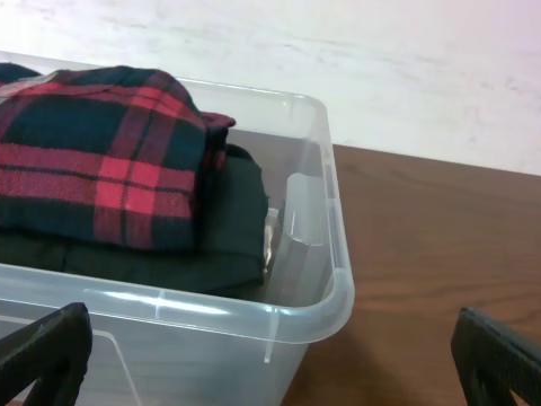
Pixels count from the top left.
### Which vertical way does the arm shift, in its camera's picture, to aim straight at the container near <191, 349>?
Down.

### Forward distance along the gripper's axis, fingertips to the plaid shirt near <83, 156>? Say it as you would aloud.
Eleven centimetres.

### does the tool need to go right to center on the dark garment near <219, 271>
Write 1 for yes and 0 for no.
0

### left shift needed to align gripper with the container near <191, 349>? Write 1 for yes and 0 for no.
1

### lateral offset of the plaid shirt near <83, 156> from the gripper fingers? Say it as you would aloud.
Left ten centimetres.

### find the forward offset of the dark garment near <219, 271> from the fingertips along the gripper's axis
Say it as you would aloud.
Ten centimetres.

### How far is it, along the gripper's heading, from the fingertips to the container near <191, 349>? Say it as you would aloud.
Five centimetres.

